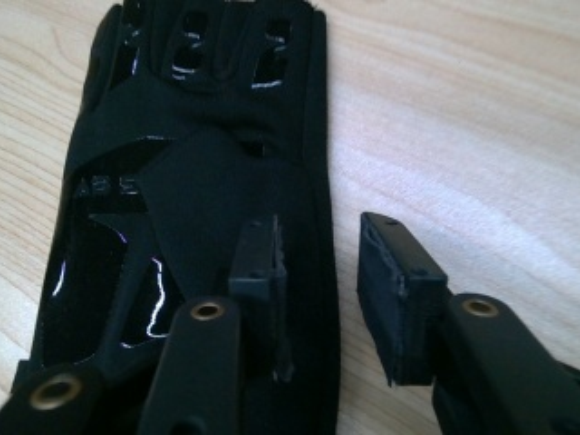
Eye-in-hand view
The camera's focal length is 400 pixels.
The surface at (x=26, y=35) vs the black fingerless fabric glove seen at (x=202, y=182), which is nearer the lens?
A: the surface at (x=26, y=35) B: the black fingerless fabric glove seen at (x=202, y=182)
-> B
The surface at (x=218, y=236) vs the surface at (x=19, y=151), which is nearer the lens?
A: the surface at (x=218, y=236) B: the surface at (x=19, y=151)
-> A
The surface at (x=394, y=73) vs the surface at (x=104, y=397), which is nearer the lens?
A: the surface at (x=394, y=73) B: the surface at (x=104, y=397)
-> B
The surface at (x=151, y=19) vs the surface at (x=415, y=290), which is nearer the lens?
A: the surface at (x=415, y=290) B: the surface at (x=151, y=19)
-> A
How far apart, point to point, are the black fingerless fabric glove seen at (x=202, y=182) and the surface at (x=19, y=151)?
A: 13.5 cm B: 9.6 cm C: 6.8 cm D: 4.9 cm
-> B
